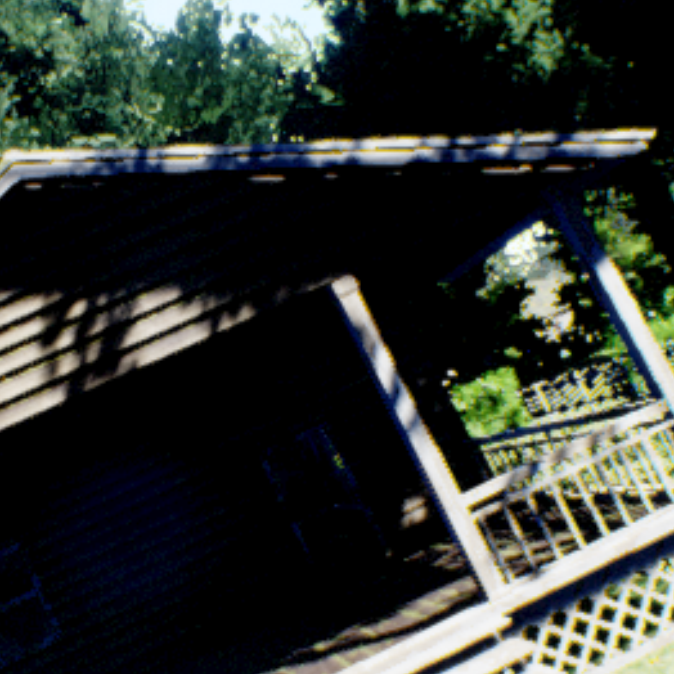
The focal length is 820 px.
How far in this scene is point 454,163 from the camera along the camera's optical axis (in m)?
8.52

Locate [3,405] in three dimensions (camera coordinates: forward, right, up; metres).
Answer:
(7.36, -3.19, -0.65)

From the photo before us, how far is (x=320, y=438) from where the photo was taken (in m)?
21.5

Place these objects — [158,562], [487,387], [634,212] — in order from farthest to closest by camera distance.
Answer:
[634,212], [487,387], [158,562]

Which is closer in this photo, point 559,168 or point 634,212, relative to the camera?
point 559,168

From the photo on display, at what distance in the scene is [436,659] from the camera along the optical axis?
26.3ft

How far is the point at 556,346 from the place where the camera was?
58.5m

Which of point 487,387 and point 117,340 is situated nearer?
point 117,340

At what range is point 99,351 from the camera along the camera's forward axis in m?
7.70

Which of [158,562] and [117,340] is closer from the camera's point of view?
[117,340]

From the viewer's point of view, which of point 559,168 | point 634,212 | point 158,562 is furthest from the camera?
point 634,212

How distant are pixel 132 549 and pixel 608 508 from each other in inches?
255

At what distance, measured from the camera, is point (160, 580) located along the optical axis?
1209cm

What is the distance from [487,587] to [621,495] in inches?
117

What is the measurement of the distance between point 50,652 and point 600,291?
8.81 m

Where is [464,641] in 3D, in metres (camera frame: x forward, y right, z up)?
(7.67, 1.07, -2.76)

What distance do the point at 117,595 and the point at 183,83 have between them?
1793 cm

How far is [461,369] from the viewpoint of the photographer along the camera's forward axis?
64116 mm

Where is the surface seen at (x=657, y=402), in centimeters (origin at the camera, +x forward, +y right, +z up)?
(910, 302, -70)

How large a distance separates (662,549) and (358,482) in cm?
522

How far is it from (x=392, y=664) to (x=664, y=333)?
21.0 meters

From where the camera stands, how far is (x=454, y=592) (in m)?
9.37

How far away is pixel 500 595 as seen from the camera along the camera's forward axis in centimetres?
820
